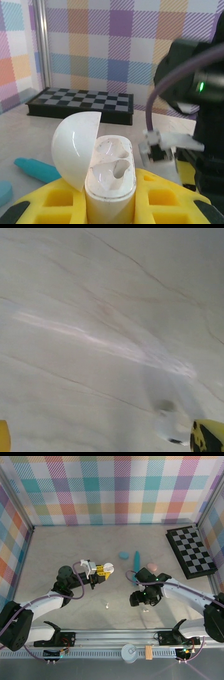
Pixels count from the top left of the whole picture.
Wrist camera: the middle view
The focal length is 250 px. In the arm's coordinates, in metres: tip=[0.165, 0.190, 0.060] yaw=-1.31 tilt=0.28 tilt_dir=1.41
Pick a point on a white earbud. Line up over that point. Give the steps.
White earbud: at (171, 427)
Where the gripper would land: (123, 368)
Gap right in the image ≈ 0.030 m
Gap up in the image ≈ -0.035 m
Image right, in the arm's axes = (cos(yaw), sin(yaw)) = (cos(-1.31), sin(-1.31)) = (0.258, -0.966)
Image up, in the arm's axes = (-sin(yaw), cos(yaw)) = (0.966, 0.258)
Move = gap right * image right + gap up * image up = 0.030 * (0.258, -0.966) + (-0.035) * (0.966, 0.258) = (-0.026, -0.038) m
Target = tip + move = (0.165, 0.190) + (-0.026, -0.038) = (0.139, 0.152) m
Distance to move = sqrt((-0.026)^2 + (-0.038)^2) = 0.046 m
Already lined up (within 0.02 m)? 0.046 >= 0.02, so no
